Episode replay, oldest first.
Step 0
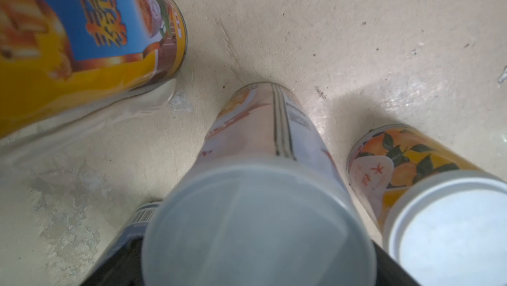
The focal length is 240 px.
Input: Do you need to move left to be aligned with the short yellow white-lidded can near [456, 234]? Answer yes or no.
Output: no
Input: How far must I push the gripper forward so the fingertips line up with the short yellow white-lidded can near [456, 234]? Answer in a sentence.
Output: To be level with the short yellow white-lidded can near [456, 234], the gripper must still advance 11 mm.
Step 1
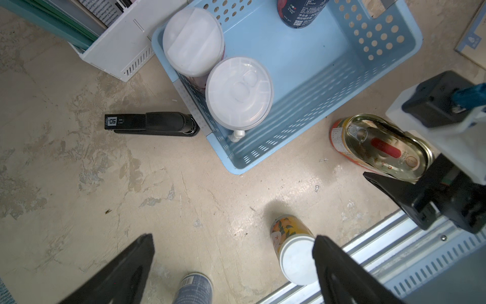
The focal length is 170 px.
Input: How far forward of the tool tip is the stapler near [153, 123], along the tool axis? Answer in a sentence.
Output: To be level with the stapler near [153, 123], the gripper must still advance 177 mm.
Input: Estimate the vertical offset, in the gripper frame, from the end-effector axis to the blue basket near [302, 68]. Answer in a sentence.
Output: In the end effector frame, the vertical misalignment between the approach axis and the blue basket near [302, 68] is 70 mm up.
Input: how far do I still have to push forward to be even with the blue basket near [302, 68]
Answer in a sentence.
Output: Only counting the approach direction, the blue basket near [302, 68] is forward of the fingertip plane by 258 mm.
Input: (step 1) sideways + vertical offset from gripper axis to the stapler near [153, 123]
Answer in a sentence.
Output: Aligning the claw with the stapler near [153, 123] in the gripper frame takes 122 mm to the left and 4 mm up.
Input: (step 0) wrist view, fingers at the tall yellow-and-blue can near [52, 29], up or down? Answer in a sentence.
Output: In the camera picture, the jaws need to travel toward the tall yellow-and-blue can near [52, 29] by going up.
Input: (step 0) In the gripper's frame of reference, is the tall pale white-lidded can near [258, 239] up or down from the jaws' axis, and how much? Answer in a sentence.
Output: Measured in the wrist cam image, the tall pale white-lidded can near [258, 239]'s vertical distance from the end effector's aim line is 34 mm up.
